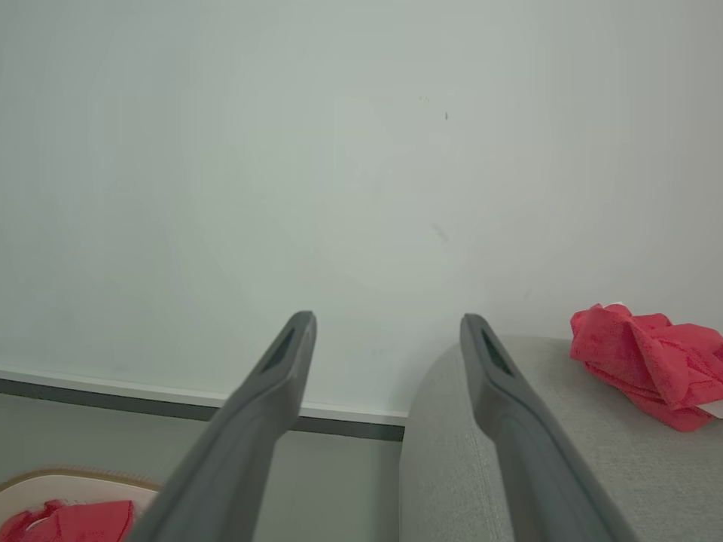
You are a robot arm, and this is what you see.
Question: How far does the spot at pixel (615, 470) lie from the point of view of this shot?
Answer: 25.3 centimeters

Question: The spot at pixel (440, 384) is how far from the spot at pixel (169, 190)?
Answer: 48.1 centimeters

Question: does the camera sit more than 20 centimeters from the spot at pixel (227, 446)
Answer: Nope

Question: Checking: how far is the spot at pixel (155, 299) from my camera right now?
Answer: 65.0 centimeters

